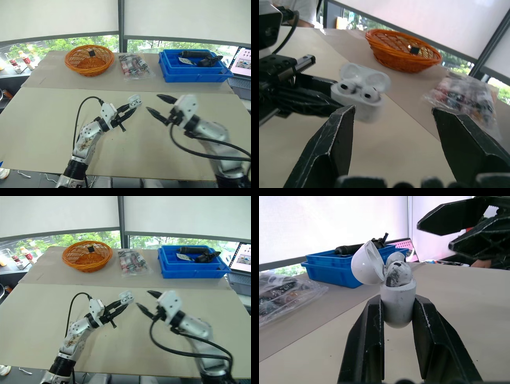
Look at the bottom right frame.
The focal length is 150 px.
> how far the open glossy white earbud case at (397, 306) from pixel (378, 264)
1. 1.2cm
2. 2.4cm
3. 10.4cm
4. 5.0cm
2.
> What distance is there between pixel (393, 260) and pixel (309, 279)?
1. 47.8cm
2. 31.8cm
1.
> The open glossy white earbud case at (397, 306) is how far from the camera?
1. 7.9cm
2. 20.7cm
3. 4.9cm
4. 12.8cm
1.
